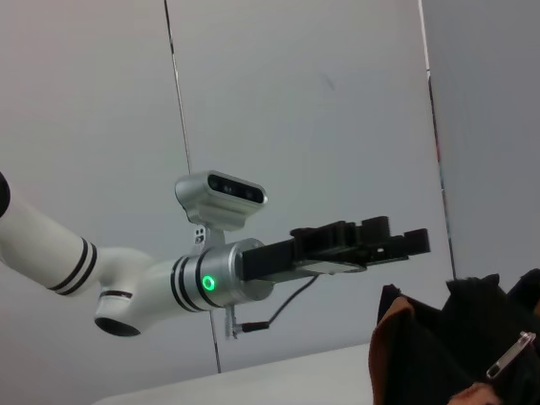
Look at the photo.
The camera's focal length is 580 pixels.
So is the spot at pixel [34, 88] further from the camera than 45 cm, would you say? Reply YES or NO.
YES
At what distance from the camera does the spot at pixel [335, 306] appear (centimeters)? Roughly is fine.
around 100 cm
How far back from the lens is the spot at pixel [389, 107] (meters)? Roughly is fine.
around 1.00 m
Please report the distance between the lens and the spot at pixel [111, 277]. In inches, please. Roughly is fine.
around 25 in
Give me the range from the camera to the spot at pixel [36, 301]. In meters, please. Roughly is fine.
around 0.93 m
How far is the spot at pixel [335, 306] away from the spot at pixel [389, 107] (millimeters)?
around 356 mm
